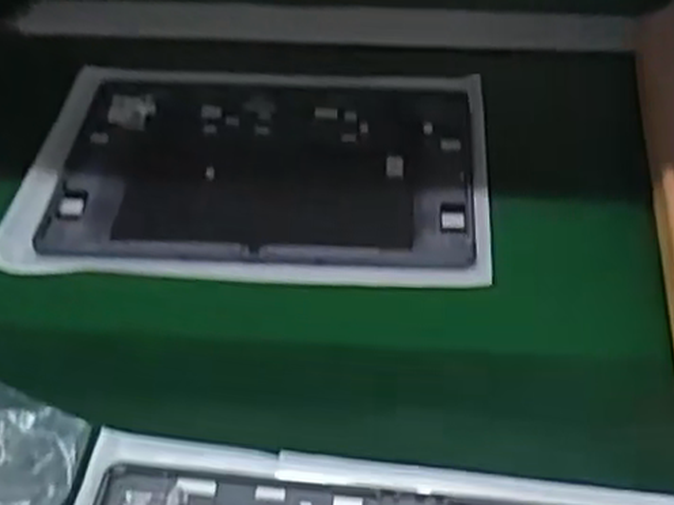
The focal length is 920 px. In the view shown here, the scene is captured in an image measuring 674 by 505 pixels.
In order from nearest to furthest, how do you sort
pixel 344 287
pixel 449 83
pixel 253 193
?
1. pixel 344 287
2. pixel 253 193
3. pixel 449 83

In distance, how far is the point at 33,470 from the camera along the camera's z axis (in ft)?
1.397

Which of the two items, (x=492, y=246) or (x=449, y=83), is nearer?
(x=492, y=246)

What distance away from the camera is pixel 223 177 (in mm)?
580

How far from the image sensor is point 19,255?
1.722ft

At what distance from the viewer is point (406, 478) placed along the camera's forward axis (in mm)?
416

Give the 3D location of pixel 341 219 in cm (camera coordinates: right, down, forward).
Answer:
(0.3, -2.0, 55.0)

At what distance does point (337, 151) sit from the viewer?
600 millimetres

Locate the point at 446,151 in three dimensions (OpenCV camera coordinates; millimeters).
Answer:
(71, -66, 596)

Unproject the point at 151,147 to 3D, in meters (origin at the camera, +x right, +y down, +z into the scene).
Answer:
(-0.121, -0.069, 0.602)

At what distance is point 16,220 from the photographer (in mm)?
547

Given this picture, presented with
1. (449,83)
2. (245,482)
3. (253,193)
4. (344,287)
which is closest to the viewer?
(245,482)

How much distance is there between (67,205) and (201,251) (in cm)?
9.5

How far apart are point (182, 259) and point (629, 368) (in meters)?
0.250

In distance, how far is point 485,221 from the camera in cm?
54.2

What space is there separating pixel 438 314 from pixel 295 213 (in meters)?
0.110

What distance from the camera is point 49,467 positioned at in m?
0.428

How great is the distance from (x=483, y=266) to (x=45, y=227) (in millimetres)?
255

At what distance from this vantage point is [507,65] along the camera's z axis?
26.25 inches

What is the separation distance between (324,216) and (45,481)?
0.219 metres

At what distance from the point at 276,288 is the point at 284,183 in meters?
0.088

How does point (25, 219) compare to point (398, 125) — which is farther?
point (398, 125)

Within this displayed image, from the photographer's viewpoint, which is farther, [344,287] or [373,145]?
[373,145]
